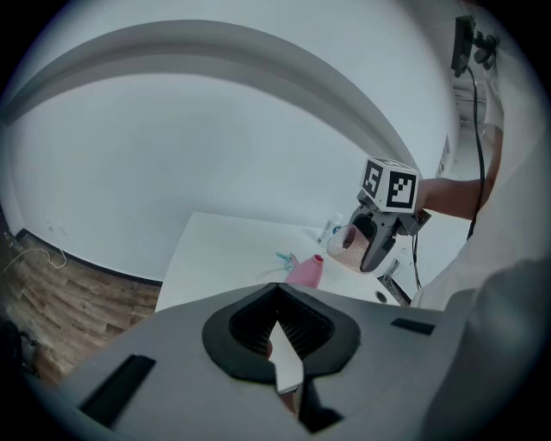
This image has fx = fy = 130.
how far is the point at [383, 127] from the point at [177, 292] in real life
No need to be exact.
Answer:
111cm.
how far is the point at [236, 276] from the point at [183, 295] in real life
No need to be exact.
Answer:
14cm.
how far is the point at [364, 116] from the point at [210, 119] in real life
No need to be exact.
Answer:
77cm.
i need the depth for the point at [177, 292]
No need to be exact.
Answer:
23cm.
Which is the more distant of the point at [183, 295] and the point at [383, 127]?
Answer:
The point at [383, 127].
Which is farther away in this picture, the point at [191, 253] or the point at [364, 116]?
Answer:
The point at [364, 116].
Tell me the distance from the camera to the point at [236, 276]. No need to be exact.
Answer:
33cm.
